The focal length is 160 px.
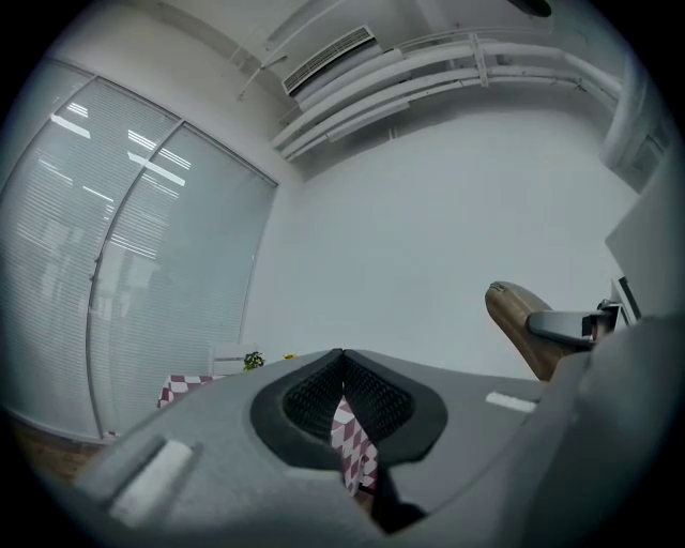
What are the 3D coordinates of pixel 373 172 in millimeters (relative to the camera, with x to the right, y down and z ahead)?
(240, -803, 1166)

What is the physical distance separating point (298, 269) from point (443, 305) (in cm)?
106.8

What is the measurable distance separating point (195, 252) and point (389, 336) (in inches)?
53.01

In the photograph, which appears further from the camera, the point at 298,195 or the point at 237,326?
the point at 298,195

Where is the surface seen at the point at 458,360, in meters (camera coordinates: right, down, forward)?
(0.509, 0.387, 0.571)

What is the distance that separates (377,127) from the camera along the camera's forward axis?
1.334 m

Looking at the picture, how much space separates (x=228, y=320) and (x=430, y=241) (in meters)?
1.453

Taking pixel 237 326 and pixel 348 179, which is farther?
pixel 348 179

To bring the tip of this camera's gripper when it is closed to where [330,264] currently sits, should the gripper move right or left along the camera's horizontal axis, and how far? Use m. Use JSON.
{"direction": "left", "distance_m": 0.099}

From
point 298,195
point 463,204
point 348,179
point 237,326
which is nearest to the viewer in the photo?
point 463,204

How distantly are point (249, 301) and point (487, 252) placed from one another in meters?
1.573

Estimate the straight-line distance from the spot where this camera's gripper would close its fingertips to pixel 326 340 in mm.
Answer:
945

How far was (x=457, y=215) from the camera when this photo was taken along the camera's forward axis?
2.413ft

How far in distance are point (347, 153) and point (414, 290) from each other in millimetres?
1512

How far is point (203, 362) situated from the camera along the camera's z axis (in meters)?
0.847

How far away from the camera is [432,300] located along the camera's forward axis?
28.09 inches

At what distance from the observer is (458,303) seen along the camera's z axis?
64.3 centimetres

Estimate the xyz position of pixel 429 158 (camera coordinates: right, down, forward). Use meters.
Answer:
(0.605, -0.796, 0.912)

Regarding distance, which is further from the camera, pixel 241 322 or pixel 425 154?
pixel 241 322

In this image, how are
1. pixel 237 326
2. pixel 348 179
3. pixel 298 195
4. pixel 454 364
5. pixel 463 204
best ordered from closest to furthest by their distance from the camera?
pixel 454 364 → pixel 463 204 → pixel 237 326 → pixel 348 179 → pixel 298 195

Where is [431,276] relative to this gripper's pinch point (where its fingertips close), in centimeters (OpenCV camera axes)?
(43.4, -3.3, 63.5)

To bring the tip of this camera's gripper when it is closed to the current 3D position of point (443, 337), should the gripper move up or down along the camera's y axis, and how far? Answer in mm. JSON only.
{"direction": "down", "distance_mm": 244}

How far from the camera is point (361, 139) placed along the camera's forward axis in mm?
1407

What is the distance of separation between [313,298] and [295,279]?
26.3 cm

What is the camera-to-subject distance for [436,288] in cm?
71.9

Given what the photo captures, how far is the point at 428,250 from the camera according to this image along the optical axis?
30.96 inches

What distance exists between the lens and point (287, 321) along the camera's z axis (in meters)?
1.205
